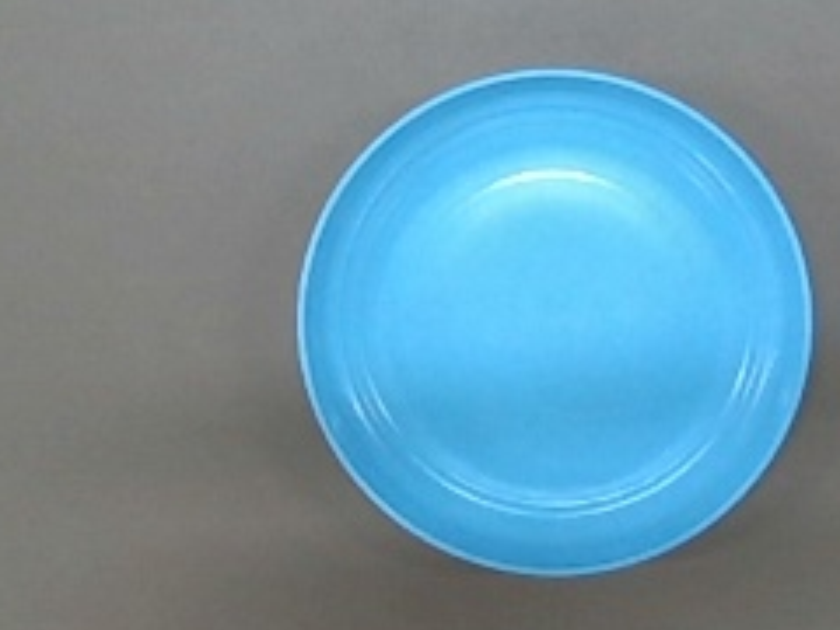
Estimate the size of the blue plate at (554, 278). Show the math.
Physical size ≈ 19.7 cm
Edge pixels: (327, 208), (781, 435)
Size in the image = √((781 - 327)² + (435 - 208)²) = 508 px
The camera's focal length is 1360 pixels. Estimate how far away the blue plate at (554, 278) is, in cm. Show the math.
Depth = focal length × physical size / size in the image = 1360 × 19.7 / 508 = 52.7 cm
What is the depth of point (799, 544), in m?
0.56
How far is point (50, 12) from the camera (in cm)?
54.1
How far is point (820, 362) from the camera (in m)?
0.54
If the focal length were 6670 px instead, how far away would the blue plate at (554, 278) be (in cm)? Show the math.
Depth = focal length × physical size / size in the image = 6670 × 19.7 / 508 = 258.7 cm
